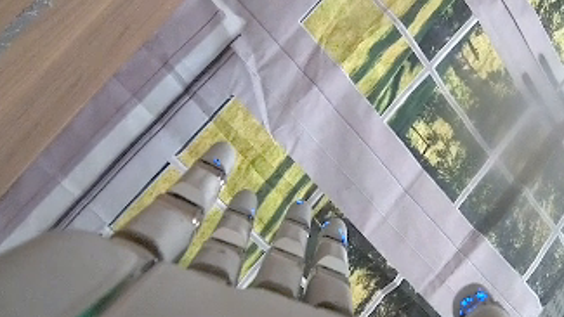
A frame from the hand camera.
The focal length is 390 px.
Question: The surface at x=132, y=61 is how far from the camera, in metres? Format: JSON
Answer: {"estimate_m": 0.589}

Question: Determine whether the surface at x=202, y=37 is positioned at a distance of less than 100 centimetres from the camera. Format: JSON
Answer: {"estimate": true}

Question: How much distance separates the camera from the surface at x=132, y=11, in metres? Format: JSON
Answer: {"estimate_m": 0.480}

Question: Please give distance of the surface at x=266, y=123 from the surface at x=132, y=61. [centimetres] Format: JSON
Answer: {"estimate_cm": 19.9}

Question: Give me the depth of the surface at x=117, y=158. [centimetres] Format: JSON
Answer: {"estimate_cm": 58.1}

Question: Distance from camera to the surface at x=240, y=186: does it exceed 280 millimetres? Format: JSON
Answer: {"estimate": true}

